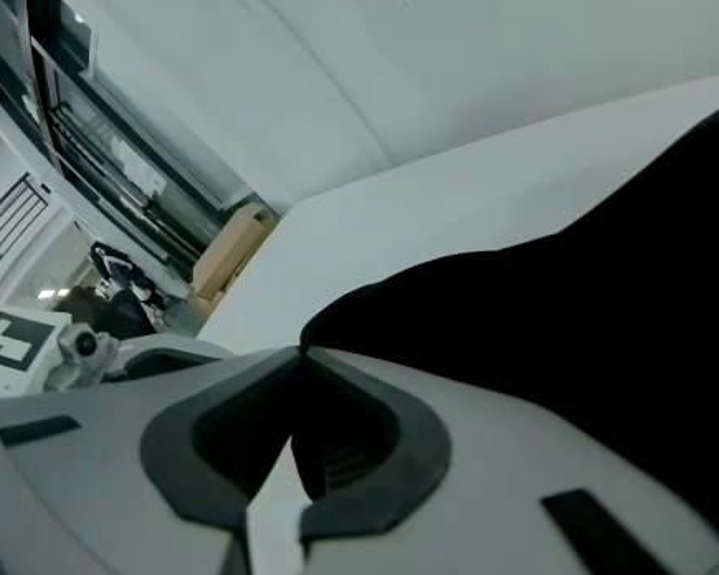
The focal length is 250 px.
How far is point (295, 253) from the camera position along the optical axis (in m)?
0.445

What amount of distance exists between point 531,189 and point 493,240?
2.84 inches

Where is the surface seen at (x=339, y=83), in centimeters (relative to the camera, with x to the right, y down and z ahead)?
(-1.9, -34.1, 33.4)

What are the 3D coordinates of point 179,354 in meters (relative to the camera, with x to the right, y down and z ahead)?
(-0.128, 0.057, 0.158)

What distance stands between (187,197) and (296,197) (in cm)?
112.7

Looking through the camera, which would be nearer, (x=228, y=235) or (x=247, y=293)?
(x=247, y=293)

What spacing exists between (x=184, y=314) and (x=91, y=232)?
6.509ft

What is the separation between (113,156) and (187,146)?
1.040 metres

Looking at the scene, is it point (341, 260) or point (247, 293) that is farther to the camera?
point (247, 293)

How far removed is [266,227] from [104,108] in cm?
150.5

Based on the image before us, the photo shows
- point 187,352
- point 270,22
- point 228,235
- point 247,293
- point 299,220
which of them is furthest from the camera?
point 228,235

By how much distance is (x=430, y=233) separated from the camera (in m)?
0.282

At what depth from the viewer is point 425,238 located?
0.283 metres

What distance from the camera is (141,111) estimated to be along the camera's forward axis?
32.65 inches

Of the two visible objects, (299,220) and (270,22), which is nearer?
(270,22)

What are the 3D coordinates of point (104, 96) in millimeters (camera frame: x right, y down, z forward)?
(-1489, -1070, 705)

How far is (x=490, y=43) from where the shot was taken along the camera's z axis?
0.766 ft

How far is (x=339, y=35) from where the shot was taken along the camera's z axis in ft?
0.860

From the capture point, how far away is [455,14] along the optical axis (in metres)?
0.209

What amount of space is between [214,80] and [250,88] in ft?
0.311

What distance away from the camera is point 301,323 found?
1.052 feet

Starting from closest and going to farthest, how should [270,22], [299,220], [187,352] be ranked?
1. [187,352]
2. [270,22]
3. [299,220]

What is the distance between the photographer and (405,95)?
33.2 cm
